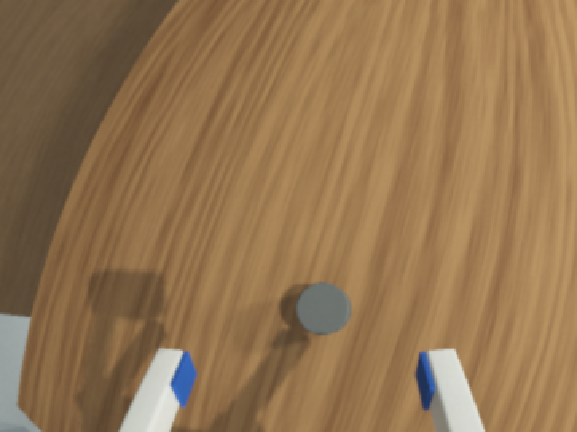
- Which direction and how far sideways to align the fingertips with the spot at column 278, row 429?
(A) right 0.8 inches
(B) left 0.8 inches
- B
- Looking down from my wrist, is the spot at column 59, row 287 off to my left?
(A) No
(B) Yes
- B
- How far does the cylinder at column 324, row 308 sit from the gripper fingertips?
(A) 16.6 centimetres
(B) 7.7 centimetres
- B
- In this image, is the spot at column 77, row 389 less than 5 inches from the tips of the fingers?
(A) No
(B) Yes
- A
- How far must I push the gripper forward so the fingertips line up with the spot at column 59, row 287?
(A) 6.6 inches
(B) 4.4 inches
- B
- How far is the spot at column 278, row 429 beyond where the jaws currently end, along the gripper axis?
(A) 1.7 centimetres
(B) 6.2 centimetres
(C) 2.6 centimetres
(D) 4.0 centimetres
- D
